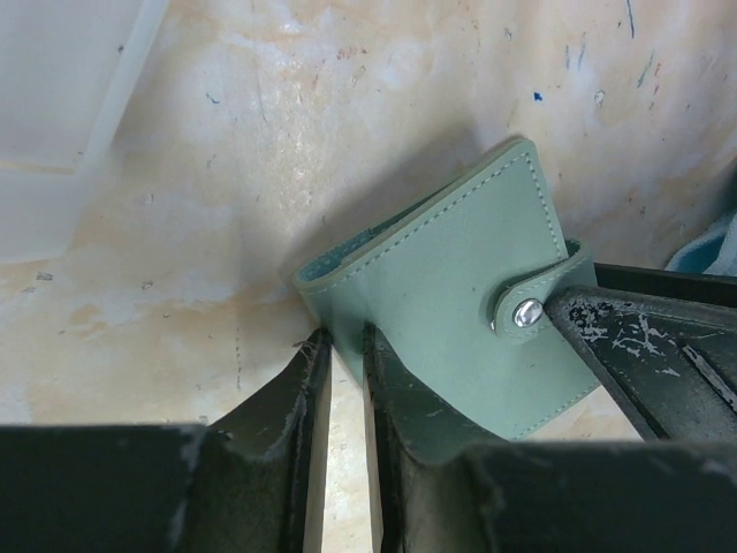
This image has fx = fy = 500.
how far away is point 71,76 from the camera in this shot
Use mm. Leave out the unit.
66
What's nearer the camera in this picture, point 248,249 or point 605,84?
point 248,249
How far off is point 655,318 from whoever took this picture? Use mm. Leave out the unit.
140
